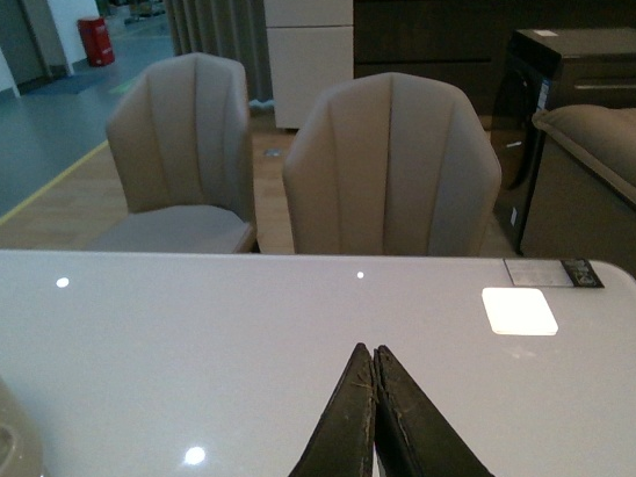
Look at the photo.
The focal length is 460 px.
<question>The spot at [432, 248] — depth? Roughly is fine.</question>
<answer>The depth is 112 cm.</answer>
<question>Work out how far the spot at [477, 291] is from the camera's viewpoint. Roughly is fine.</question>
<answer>70 cm, roughly.</answer>
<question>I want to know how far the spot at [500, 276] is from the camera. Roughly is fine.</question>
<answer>The depth is 73 cm.</answer>
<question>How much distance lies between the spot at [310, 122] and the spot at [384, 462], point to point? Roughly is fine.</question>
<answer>About 99 cm.</answer>
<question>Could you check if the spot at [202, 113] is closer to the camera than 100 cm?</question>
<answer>nope</answer>
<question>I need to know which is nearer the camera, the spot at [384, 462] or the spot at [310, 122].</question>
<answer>The spot at [384, 462] is nearer the lens.</answer>
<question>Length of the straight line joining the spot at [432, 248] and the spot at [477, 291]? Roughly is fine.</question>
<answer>Estimated: 42 cm.</answer>
